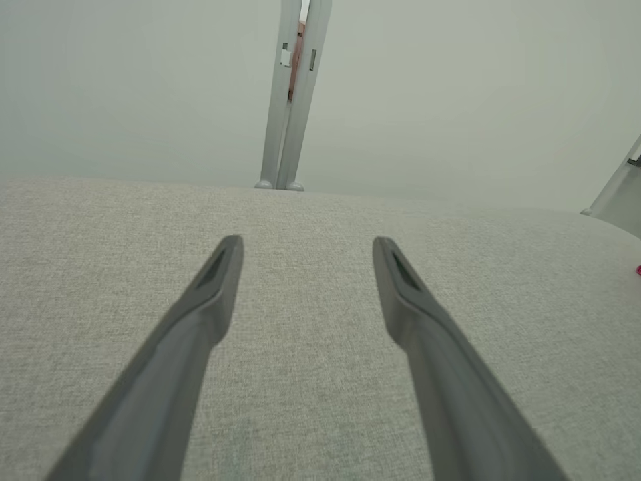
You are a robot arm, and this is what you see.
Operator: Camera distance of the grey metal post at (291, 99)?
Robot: 24.0 inches
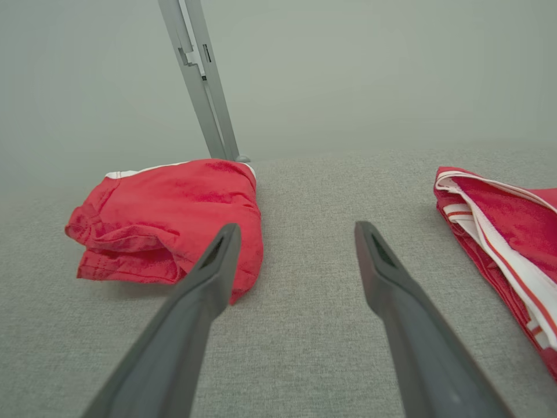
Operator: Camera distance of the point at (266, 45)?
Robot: 23.6 inches
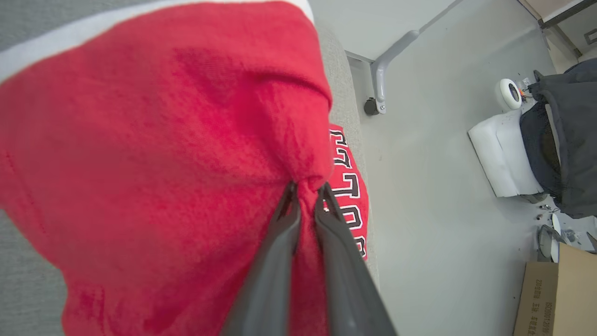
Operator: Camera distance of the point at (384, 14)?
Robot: 25.8 inches
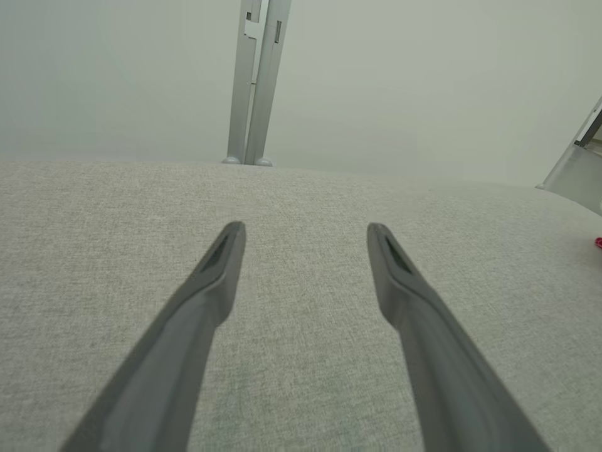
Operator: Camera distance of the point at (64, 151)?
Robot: 21.0 inches
